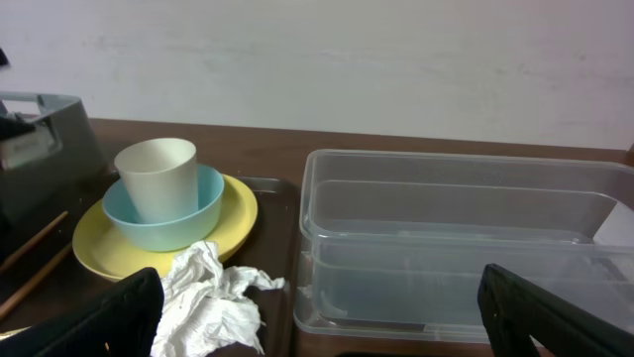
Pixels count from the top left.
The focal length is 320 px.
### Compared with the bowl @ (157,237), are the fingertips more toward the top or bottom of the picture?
Bottom

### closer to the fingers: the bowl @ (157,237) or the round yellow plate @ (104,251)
The bowl

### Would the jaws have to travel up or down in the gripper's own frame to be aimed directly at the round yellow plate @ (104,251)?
Down

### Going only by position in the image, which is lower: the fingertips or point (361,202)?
The fingertips

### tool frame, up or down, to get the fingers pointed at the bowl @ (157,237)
Down

